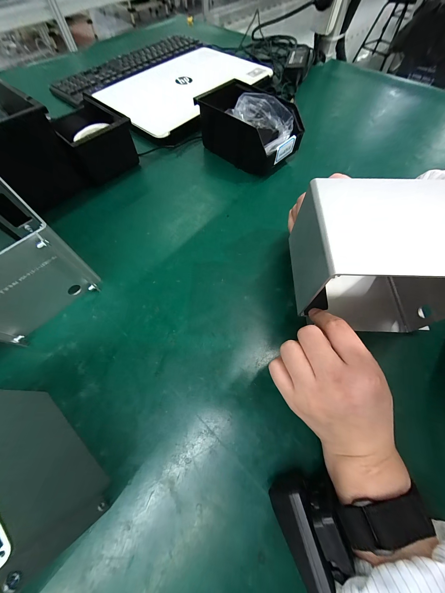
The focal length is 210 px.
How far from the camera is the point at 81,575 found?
0.595ft

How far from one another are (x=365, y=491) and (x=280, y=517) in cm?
6.8

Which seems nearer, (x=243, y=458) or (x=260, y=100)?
(x=243, y=458)

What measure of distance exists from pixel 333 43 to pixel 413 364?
32.86 inches

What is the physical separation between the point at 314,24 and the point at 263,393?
0.883m

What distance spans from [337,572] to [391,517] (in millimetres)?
52

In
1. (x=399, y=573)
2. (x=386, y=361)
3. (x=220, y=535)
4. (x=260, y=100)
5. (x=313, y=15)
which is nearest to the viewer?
(x=399, y=573)

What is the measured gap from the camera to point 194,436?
219 mm

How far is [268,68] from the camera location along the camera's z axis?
52.5 centimetres

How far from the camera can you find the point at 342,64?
0.576 m

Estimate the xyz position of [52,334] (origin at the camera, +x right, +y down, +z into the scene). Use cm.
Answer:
(-21.3, 4.7, 26.6)

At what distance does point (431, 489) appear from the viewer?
210 mm

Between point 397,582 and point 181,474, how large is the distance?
16.4 centimetres

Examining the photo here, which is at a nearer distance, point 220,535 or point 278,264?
point 220,535

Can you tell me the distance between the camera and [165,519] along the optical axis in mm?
191

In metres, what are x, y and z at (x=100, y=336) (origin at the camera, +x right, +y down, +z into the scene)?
(-0.152, 0.049, 0.265)

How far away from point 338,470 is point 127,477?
0.634ft

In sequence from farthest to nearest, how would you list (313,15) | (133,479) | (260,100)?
(313,15)
(260,100)
(133,479)

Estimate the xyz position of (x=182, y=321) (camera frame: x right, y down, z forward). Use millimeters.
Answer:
(-51, 32, 272)

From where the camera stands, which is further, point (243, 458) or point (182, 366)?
point (182, 366)

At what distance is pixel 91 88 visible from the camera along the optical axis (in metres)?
0.490

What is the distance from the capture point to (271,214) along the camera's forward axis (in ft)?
1.157

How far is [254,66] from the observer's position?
528 mm
